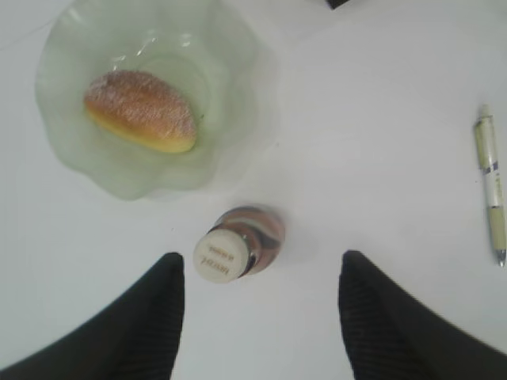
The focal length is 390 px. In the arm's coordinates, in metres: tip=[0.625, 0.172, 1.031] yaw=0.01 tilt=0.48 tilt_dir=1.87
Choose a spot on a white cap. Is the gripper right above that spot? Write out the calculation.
White cap: at (220, 253)
Going straight down, the gripper lands at: (296, 233)
Gap right in the picture ≈ -0.037 m
Gap up in the picture ≈ -0.004 m
Picture right, in the arm's axes = (cos(yaw), sin(yaw)) = (cos(0.01), sin(0.01)) = (1.000, 0.010)
Picture up, in the arm's axes = (-sin(yaw), cos(yaw)) = (-0.010, 1.000)
Move = gap right * picture right + gap up * picture up = -0.037 * (1.000, 0.010) + (-0.004) * (-0.010, 1.000) = (-0.037, -0.004) m
New position = tip + move = (0.625, 0.172) + (-0.037, -0.004) = (0.588, 0.168) m
Length of the move = sqrt((-0.037)^2 + (-0.004)^2) = 0.037 m
Lined up (within 0.02 m)? 0.037 >= 0.02, so no
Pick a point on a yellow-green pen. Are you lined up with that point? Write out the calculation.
Yellow-green pen: at (485, 130)
Going straight down, the gripper lands at: (296, 233)
Gap right in the picture ≈ 0.172 m
Gap up in the picture ≈ 0.098 m
Picture right, in the arm's axes = (cos(yaw), sin(yaw)) = (cos(0.01), sin(0.01)) = (1.000, 0.010)
Picture up, in the arm's axes = (-sin(yaw), cos(yaw)) = (-0.010, 1.000)
Move = gap right * picture right + gap up * picture up = 0.172 * (1.000, 0.010) + 0.098 * (-0.010, 1.000) = (0.171, 0.100) m
New position = tip + move = (0.625, 0.172) + (0.171, 0.100) = (0.796, 0.272) m
Length of the move = sqrt(0.171^2 + 0.100^2) = 0.198 m
Lined up (within 0.02 m)? 0.198 >= 0.02, so no
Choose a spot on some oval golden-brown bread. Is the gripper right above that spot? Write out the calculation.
Oval golden-brown bread: at (135, 104)
Going straight down, the gripper lands at: (296, 233)
Gap right in the picture ≈ -0.140 m
Gap up in the picture ≈ 0.115 m
Picture right, in the arm's axes = (cos(yaw), sin(yaw)) = (cos(0.01), sin(0.01)) = (1.000, 0.010)
Picture up, in the arm's axes = (-sin(yaw), cos(yaw)) = (-0.010, 1.000)
Move = gap right * picture right + gap up * picture up = -0.140 * (1.000, 0.010) + 0.115 * (-0.010, 1.000) = (-0.141, 0.114) m
New position = tip + move = (0.625, 0.172) + (-0.141, 0.114) = (0.484, 0.286) m
Length of the move = sqrt((-0.141)^2 + 0.114^2) = 0.181 m
Lined up (within 0.02 m)? 0.181 >= 0.02, so no
